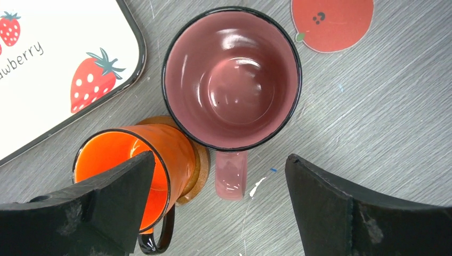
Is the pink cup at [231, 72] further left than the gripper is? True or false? false
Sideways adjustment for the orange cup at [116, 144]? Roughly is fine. left: 10 cm
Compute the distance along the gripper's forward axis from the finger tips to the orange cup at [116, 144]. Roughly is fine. 5 cm
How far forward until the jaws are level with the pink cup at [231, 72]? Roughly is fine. 13 cm
